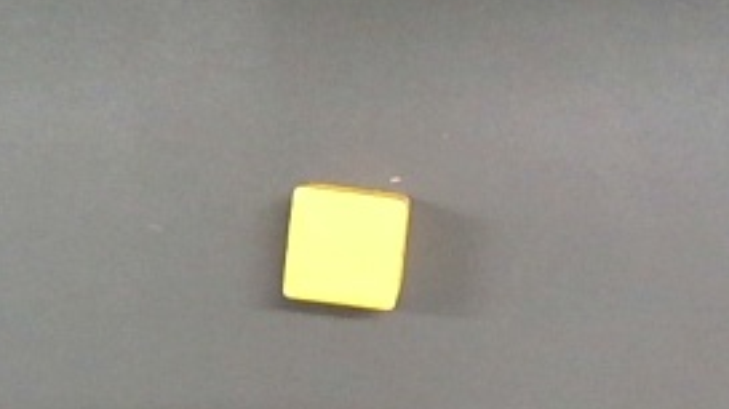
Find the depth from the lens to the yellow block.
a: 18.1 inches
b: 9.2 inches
a: 18.1 inches
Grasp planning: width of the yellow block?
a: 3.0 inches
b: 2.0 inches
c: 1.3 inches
b: 2.0 inches
